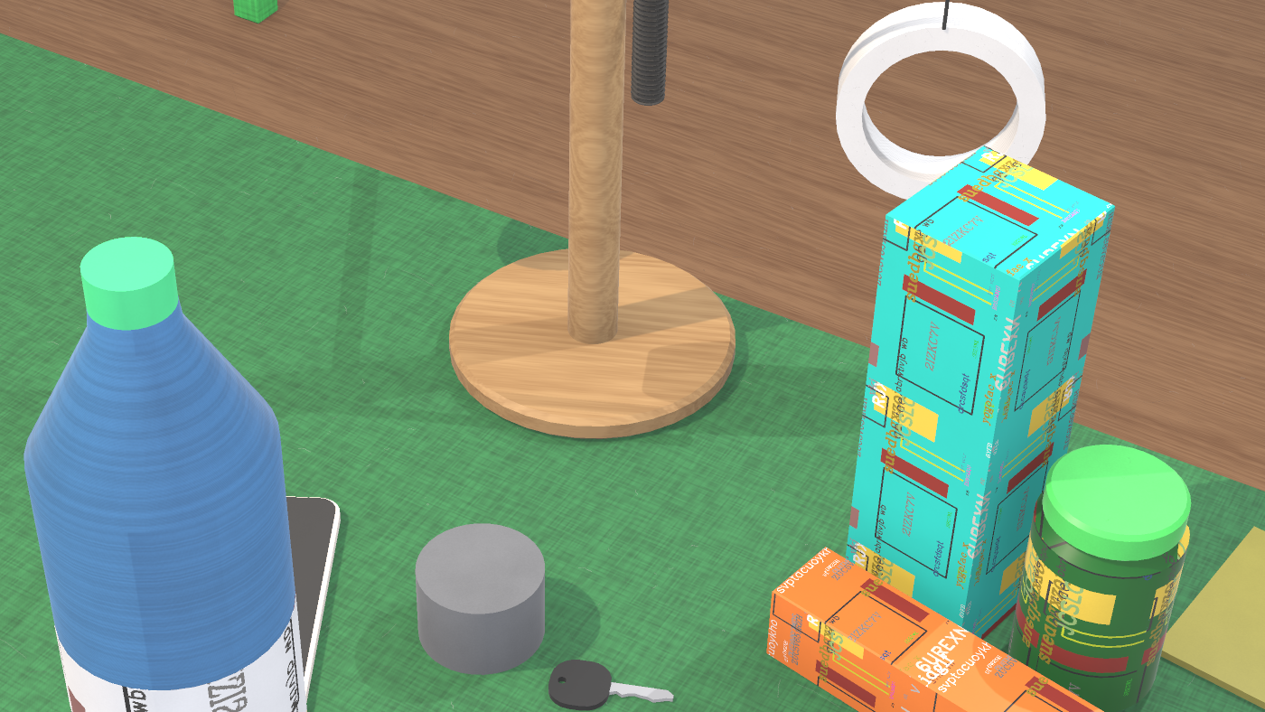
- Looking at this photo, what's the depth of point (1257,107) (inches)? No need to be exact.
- 104 inches
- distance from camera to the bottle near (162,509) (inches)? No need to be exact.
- 29 inches
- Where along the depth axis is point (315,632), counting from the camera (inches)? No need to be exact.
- 40 inches
